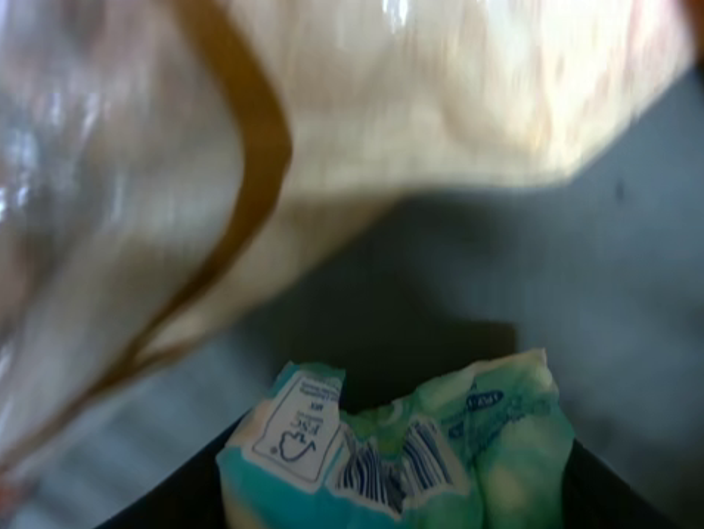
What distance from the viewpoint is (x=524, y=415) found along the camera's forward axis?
73 mm

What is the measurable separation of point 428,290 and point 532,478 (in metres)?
0.04

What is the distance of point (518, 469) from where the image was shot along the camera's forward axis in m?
0.07

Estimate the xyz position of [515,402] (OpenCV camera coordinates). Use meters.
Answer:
(0.026, 0.022, 0.075)

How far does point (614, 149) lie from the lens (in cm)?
8.0

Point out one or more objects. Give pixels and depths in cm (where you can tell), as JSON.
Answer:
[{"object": "crumpled teal packet", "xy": [394, 449], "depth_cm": 7.6}, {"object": "clear bag", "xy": [142, 147]}]

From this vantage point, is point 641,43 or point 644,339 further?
point 644,339

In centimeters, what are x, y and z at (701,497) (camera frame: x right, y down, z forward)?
(8.0, 5.3, 10.2)

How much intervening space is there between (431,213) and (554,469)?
46mm

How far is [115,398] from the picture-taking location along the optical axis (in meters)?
0.10

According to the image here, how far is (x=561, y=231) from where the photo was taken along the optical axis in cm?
8.5

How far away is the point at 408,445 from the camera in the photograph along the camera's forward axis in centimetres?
7.5

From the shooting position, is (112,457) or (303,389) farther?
(112,457)

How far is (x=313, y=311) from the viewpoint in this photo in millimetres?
94

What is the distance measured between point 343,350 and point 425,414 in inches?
0.93

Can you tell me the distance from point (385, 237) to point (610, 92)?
0.145 feet

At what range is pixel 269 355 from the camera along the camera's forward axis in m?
0.10
